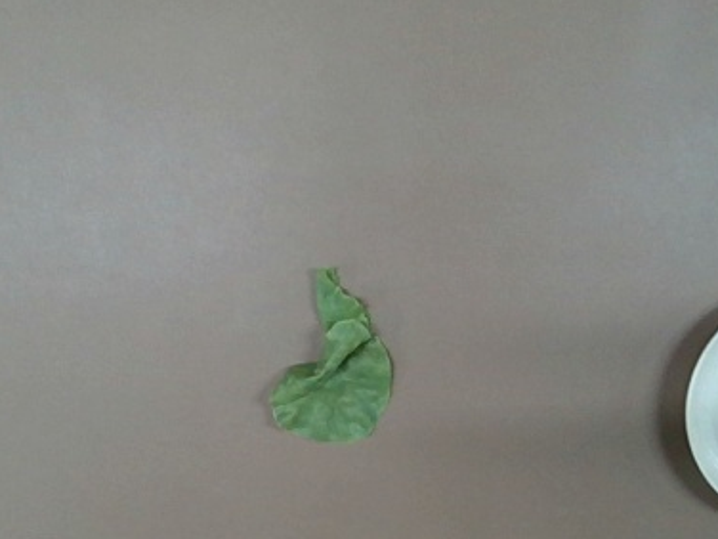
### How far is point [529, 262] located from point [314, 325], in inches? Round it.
Around 7 in.

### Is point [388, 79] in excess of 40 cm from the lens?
Yes

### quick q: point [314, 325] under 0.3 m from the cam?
No

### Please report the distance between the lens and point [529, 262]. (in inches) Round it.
Roughly 25 in.

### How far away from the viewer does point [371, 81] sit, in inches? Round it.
Roughly 24 in.

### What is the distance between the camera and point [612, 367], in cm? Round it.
Maybe 63 cm.

